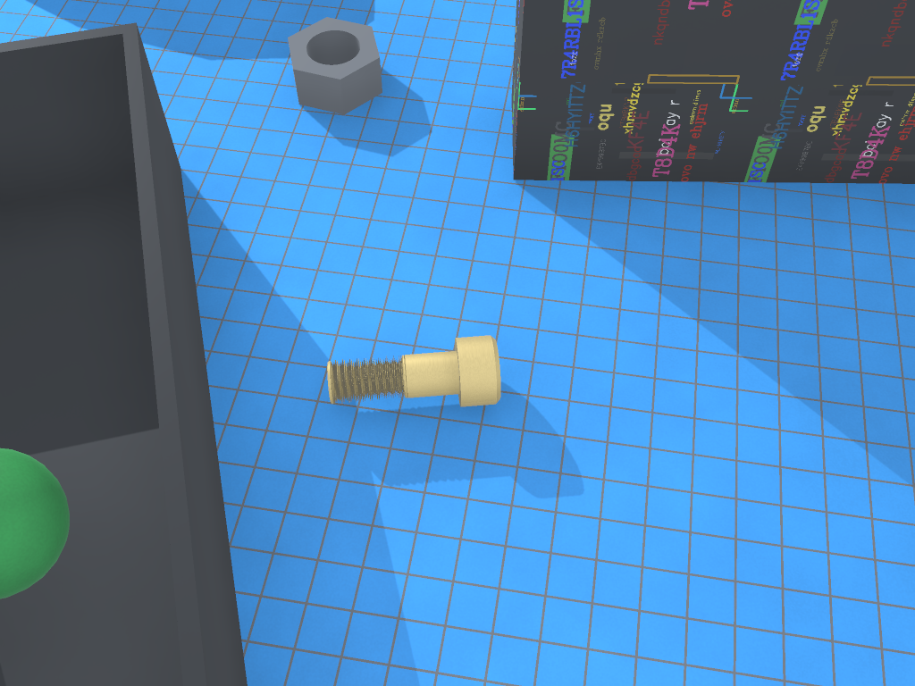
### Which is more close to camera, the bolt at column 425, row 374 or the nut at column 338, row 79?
The bolt

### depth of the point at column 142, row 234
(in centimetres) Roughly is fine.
32 centimetres

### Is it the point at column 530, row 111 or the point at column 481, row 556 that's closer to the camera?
The point at column 481, row 556

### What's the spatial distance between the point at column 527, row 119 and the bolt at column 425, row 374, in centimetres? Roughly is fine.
12 centimetres

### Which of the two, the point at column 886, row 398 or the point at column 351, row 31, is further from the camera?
The point at column 351, row 31

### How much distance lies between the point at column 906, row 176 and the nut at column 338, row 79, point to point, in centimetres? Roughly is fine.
25 centimetres

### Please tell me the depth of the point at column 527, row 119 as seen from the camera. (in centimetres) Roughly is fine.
41 centimetres

